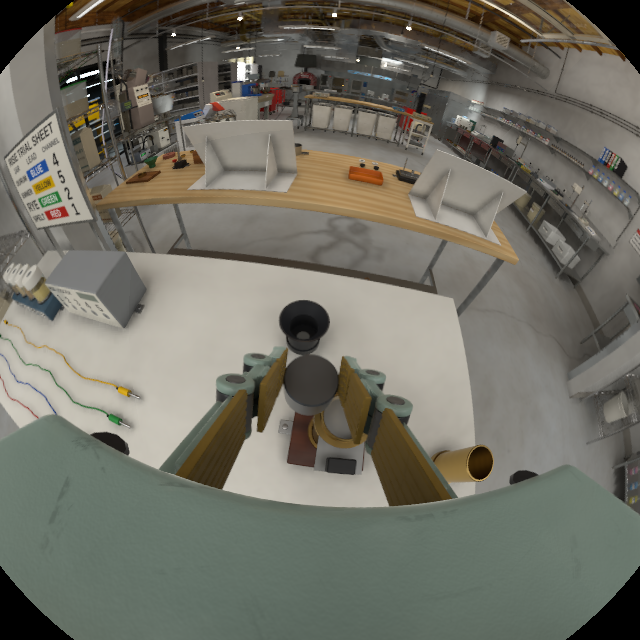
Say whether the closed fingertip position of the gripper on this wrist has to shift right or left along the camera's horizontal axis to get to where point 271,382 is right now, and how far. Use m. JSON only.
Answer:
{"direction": "left", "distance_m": 0.022}

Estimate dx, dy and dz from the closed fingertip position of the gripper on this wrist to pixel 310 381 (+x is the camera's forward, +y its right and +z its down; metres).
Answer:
(0.012, -0.002, 0.006)

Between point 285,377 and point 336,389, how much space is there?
0.149 feet

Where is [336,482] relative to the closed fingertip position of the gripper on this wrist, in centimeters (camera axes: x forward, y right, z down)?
(13.1, 3.2, 21.1)

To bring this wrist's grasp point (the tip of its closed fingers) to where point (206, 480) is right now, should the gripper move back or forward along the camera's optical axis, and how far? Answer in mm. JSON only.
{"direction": "back", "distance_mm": 134}

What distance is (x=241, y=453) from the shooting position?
1.104 feet

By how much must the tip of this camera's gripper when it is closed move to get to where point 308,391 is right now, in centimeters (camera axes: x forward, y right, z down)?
(0.7, -0.4, 1.4)

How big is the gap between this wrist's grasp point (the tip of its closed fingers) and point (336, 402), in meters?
0.10

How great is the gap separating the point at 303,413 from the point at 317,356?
0.06m

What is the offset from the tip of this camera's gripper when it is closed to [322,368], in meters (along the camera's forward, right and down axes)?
(0.020, 0.008, -0.004)

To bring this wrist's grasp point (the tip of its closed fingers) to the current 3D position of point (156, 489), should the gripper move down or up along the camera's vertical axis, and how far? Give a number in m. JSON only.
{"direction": "up", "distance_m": 0.025}

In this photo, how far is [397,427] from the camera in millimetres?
96

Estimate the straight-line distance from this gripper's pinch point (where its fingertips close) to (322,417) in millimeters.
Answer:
76

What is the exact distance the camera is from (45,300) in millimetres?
373

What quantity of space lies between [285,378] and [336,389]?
0.148 ft

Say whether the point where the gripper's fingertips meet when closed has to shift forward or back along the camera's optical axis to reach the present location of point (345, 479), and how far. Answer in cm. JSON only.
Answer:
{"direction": "forward", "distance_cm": 13.5}

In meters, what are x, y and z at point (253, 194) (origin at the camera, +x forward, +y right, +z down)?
(0.768, -0.238, -0.448)

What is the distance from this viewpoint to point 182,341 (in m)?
0.43

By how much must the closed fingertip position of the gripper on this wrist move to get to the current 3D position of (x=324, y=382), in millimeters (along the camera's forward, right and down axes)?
(13, 10, 7)

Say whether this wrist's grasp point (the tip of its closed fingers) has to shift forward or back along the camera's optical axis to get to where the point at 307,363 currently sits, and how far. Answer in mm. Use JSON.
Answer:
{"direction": "forward", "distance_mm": 21}
